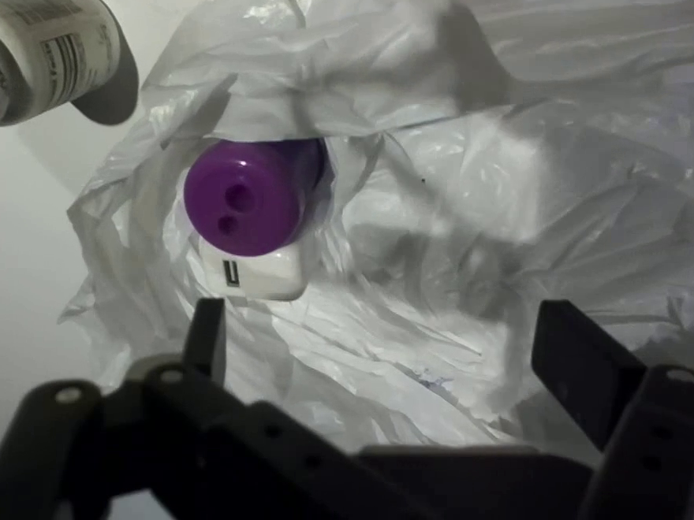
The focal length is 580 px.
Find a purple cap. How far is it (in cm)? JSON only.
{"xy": [251, 178], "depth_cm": 20.7}
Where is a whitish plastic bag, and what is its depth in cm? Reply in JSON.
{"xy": [570, 182], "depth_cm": 21.8}
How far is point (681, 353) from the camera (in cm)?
23.7
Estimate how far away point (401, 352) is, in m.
0.28
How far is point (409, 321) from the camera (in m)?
0.28
